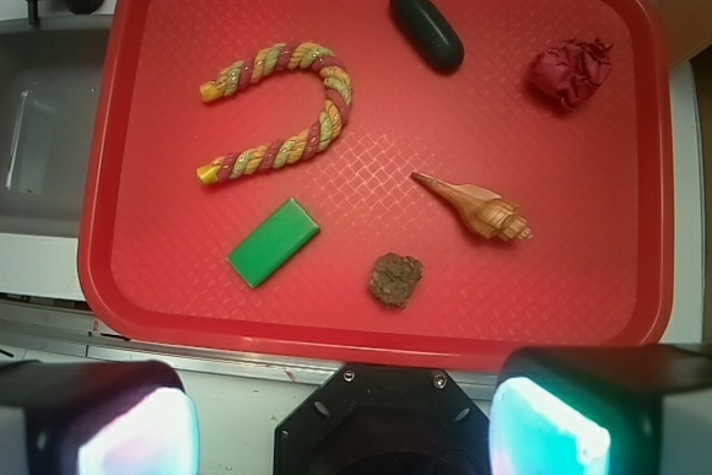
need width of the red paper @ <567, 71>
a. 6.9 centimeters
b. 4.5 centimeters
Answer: b
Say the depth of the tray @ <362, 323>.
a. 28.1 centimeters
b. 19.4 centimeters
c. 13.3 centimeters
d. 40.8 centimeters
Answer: a
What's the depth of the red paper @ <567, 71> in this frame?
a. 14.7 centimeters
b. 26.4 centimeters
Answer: b
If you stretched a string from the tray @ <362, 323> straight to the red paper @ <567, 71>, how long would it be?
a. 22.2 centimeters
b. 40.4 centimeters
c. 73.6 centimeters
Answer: a
